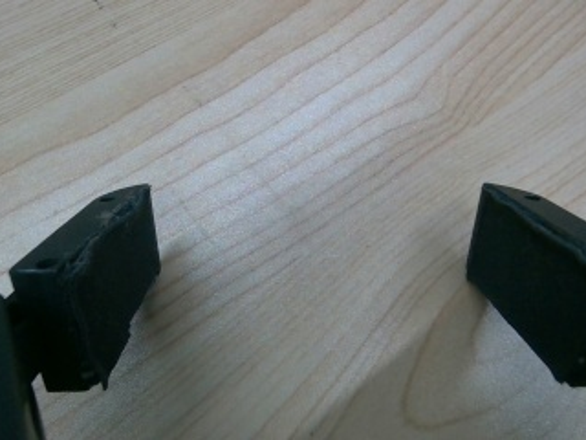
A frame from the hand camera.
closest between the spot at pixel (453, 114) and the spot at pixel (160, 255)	the spot at pixel (160, 255)
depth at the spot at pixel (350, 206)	0.108 metres
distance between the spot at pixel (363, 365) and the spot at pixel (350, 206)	0.041 metres
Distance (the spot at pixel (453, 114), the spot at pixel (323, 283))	0.067 metres
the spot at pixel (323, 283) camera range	0.099 metres
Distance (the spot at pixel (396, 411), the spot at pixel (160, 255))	0.067 metres
